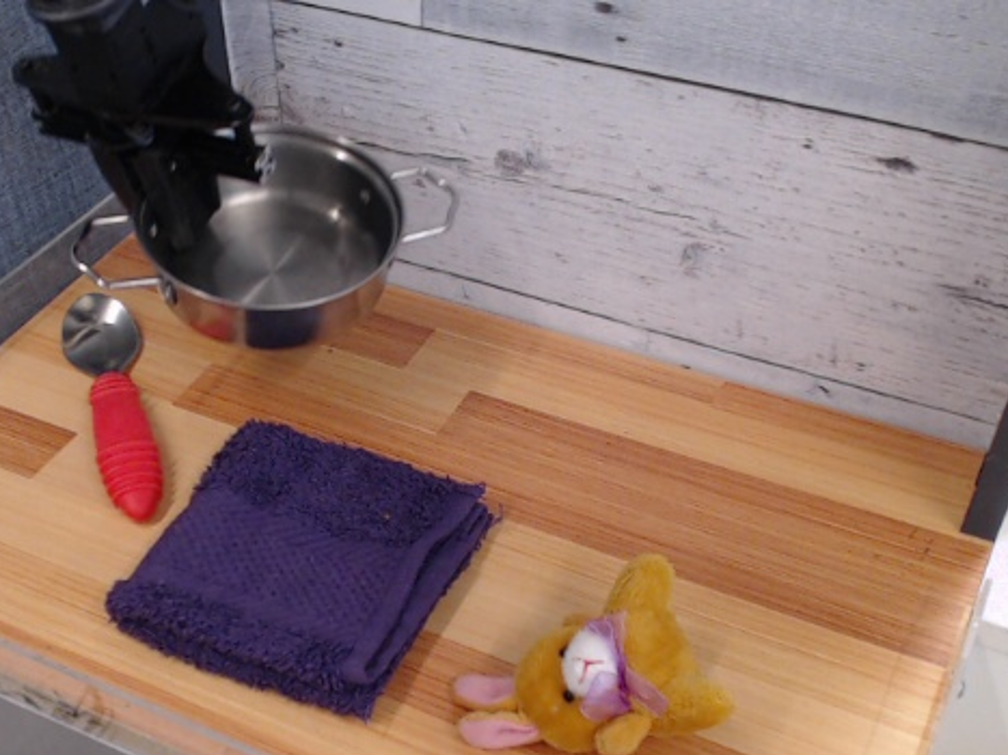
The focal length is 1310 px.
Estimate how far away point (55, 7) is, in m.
0.42
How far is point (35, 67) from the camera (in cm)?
47.9
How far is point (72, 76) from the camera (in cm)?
45.3
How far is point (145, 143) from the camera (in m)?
0.48
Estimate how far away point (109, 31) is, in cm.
42.7
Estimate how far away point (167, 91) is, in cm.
45.7
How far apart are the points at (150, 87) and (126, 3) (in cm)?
3.0
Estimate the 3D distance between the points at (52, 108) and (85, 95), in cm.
4.1
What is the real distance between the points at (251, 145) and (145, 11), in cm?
5.5
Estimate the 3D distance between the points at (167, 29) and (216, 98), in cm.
3.0
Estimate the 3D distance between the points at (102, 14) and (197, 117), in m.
0.04
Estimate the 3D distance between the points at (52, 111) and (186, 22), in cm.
6.8
